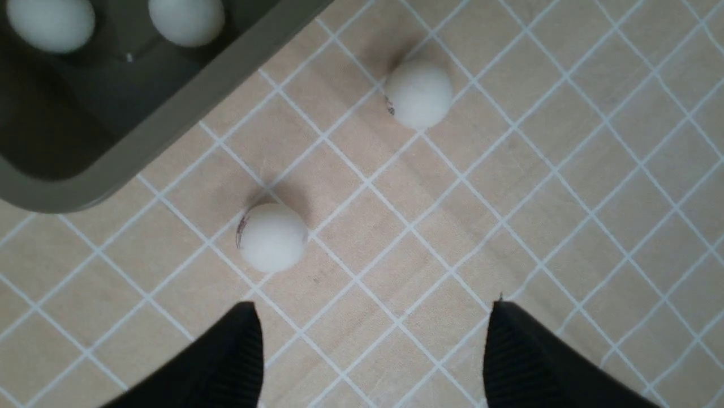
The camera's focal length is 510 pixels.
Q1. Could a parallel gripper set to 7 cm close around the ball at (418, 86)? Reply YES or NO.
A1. YES

